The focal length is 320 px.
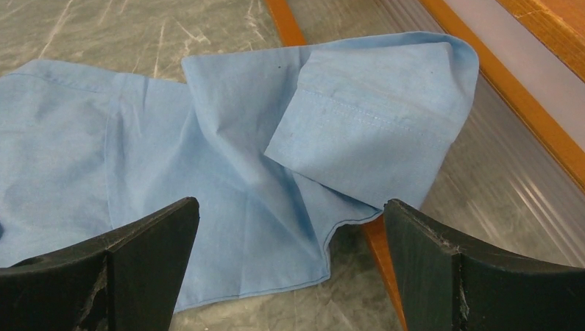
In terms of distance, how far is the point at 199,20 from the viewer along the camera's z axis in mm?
354

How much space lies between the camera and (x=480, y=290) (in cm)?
6.8

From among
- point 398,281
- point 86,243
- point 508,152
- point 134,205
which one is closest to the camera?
point 86,243

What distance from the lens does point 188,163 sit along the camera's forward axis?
254 mm

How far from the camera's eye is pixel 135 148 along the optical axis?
0.262 meters

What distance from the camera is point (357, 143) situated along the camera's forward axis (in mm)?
203

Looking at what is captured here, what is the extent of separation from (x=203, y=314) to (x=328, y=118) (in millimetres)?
148

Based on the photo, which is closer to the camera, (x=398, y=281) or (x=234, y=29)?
(x=398, y=281)

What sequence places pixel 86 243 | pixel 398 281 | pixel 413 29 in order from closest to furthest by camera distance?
pixel 86 243 → pixel 398 281 → pixel 413 29

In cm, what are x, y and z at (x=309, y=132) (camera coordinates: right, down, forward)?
(1.2, -2.2, 21.6)

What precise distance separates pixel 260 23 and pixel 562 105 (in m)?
0.306

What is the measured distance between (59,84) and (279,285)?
10.02 inches

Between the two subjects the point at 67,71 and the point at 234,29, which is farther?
the point at 234,29

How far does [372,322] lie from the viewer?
0.194 metres

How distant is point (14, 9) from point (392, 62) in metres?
0.415

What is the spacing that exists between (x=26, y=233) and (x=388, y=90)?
255 millimetres

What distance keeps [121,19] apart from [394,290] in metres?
0.380

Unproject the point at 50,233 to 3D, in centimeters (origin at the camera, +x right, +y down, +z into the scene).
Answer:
(-15.8, 4.5, 21.3)

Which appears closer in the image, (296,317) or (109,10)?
(296,317)

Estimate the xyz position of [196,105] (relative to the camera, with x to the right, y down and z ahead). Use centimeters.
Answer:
(-6.1, -3.8, 20.5)

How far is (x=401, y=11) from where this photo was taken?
35.9 cm

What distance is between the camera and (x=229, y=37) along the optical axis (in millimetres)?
338

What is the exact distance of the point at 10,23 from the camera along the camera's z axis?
0.349 metres
